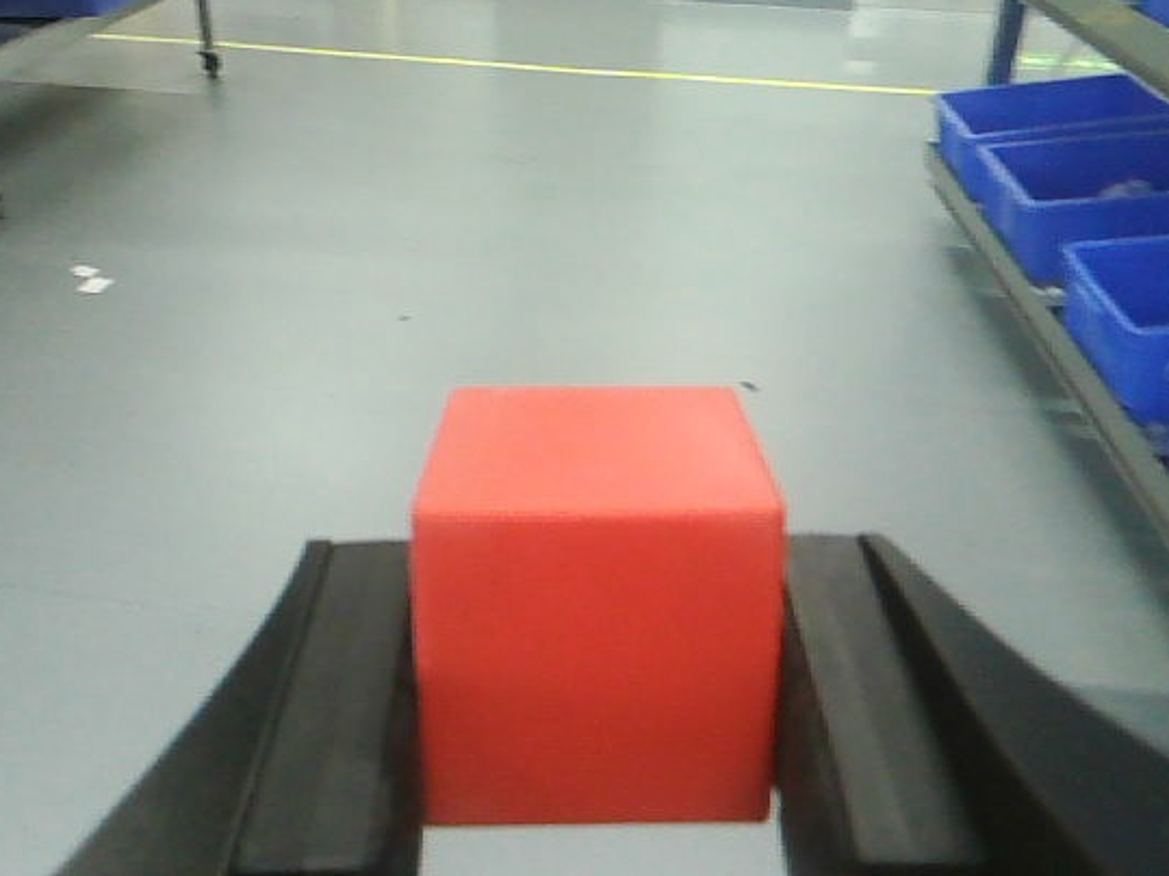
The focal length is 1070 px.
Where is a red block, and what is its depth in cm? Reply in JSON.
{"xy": [597, 551], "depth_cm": 9.8}
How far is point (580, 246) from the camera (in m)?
2.567
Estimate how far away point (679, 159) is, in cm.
311.4
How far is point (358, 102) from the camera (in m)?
3.526
